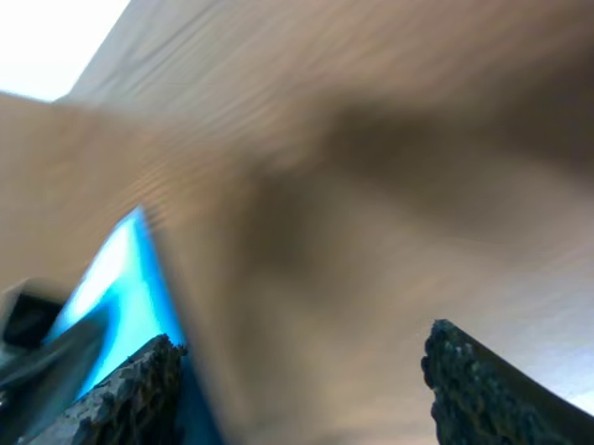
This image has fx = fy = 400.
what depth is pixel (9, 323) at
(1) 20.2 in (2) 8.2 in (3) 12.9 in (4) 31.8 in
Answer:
2
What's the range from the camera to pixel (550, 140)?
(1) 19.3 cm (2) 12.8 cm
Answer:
1
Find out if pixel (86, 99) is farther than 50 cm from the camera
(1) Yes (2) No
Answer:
1
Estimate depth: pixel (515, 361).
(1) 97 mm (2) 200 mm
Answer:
2
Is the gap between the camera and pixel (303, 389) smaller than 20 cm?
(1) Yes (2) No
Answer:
2
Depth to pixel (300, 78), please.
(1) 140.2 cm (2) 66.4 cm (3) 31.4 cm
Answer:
3
